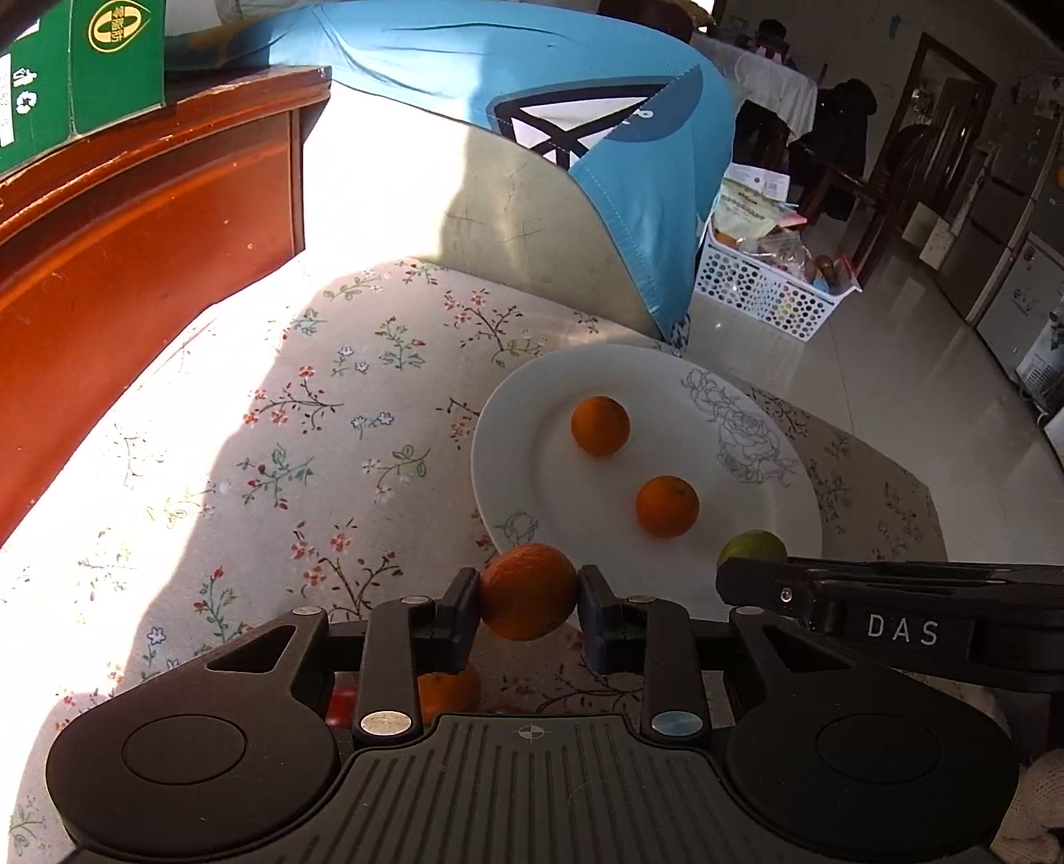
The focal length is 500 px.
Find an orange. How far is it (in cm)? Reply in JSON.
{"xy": [530, 586], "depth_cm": 13.8}
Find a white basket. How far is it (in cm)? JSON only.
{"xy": [737, 280], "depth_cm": 109.6}
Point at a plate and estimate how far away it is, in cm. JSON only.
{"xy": [537, 487], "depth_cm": 24.7}
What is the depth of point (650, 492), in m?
0.237
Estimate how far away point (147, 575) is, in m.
0.180
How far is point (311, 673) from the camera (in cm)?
7.7
